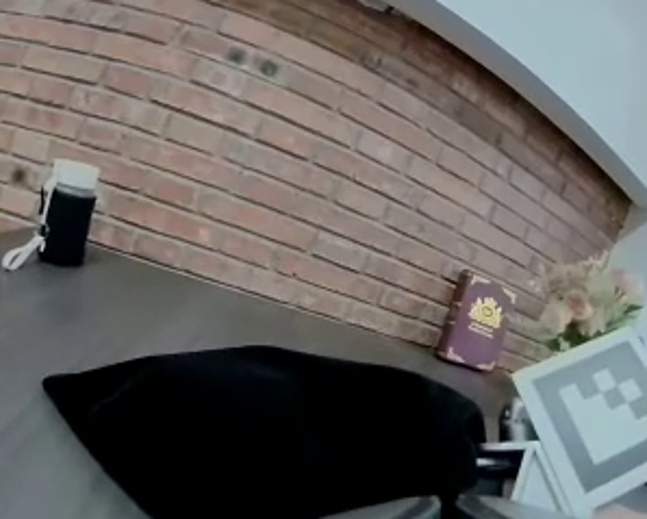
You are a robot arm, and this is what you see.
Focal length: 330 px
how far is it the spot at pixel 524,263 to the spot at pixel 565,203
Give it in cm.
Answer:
Roughly 22.2 cm
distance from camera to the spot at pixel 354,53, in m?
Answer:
Roughly 0.685 m
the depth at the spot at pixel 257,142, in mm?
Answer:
Roughly 697 mm
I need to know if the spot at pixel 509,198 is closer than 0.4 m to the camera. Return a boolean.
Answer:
False
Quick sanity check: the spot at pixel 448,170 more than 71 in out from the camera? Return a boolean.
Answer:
False
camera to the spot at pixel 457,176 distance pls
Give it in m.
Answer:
Roughly 0.730 m
